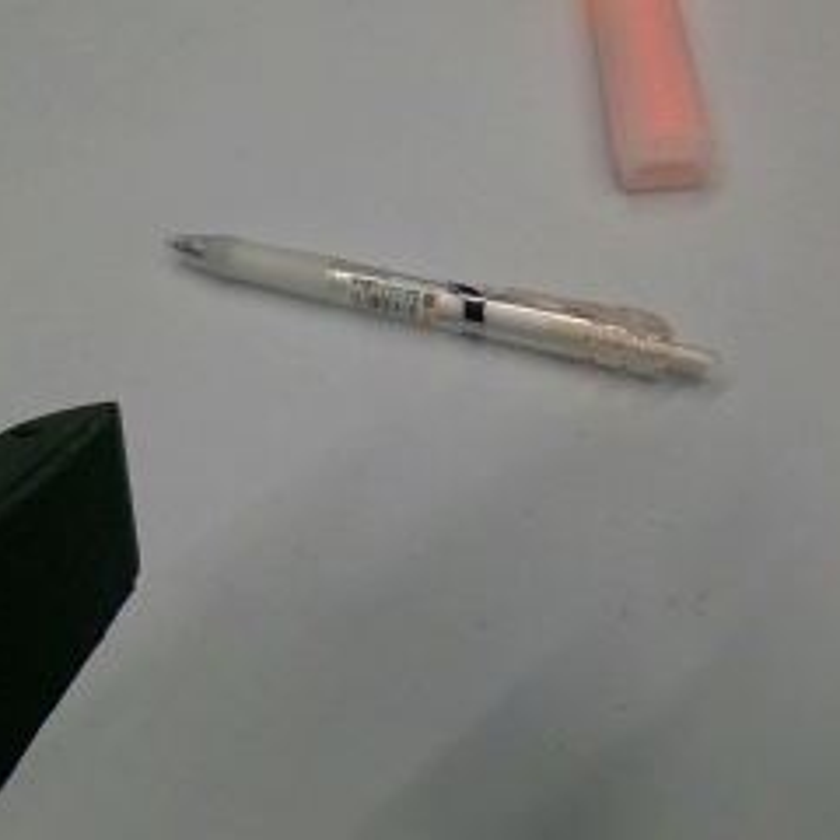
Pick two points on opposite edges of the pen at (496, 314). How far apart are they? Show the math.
Actual span ≈ 14.8 cm
Edges: (172, 249), (710, 357)
Span in pixels = √((710 - 172)² + (357 - 249)²) = 549 px
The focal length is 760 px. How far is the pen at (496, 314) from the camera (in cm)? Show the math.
Distance = focal length × actual span / span in pixels = 760 × 14.8 / 549 = 20.5 cm
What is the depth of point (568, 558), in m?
0.16
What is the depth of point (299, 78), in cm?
25.9
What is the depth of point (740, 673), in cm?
14.3
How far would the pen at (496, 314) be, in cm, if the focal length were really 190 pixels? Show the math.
Distance = focal length × actual span / span in pixels = 190 × 14.8 / 549 = 5.1 cm
